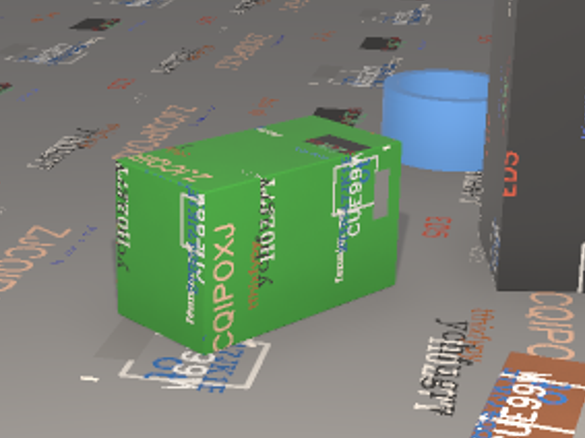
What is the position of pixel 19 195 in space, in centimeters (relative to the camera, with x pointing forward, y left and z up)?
(82.8, 16.5, 1.5)

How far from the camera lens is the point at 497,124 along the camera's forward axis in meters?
0.709

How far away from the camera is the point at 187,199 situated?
0.602 meters

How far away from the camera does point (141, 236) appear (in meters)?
0.633

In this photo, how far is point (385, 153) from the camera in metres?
0.670

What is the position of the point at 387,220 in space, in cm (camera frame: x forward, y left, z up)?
(68.4, -4.8, -0.1)

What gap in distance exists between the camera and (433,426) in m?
0.559

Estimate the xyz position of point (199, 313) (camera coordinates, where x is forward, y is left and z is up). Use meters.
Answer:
(0.613, 0.042, -0.042)

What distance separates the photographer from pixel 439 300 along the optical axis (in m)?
0.685

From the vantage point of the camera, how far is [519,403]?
41.6 cm

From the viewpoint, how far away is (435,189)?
2.814 ft

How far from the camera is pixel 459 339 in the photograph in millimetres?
640
